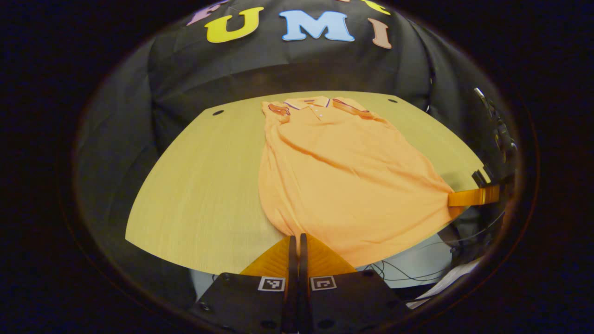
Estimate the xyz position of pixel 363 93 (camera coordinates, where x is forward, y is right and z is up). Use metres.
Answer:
(0.672, 0.379, 0.503)

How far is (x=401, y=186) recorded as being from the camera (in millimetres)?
225

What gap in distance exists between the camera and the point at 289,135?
36.3cm

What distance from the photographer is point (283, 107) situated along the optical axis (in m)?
0.476

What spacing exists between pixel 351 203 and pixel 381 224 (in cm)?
6.2

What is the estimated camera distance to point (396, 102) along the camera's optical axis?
58.9cm

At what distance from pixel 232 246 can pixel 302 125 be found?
0.369m

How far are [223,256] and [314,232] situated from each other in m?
0.143

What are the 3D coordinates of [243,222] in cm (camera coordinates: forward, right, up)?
(21.0, -8.3, -9.2)

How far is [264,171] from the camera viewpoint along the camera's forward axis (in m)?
0.283

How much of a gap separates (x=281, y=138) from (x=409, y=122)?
48.8 centimetres

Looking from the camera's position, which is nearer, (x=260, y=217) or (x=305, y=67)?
(x=260, y=217)

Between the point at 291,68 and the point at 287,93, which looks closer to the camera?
the point at 291,68

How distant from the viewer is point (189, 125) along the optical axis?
56.3cm

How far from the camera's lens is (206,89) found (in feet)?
2.043

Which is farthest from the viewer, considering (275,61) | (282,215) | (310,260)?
(275,61)

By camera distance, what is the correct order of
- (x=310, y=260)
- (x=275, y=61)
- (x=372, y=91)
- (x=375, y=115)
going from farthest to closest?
(x=372, y=91) → (x=275, y=61) → (x=375, y=115) → (x=310, y=260)

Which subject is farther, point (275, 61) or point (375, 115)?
point (275, 61)

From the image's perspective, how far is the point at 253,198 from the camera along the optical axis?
0.244 m

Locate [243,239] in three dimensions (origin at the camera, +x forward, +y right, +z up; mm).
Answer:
(190, -79, -115)

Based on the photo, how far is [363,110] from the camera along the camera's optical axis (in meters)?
0.423

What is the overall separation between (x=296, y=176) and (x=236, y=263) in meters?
0.195

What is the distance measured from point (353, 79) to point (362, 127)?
53.3 centimetres
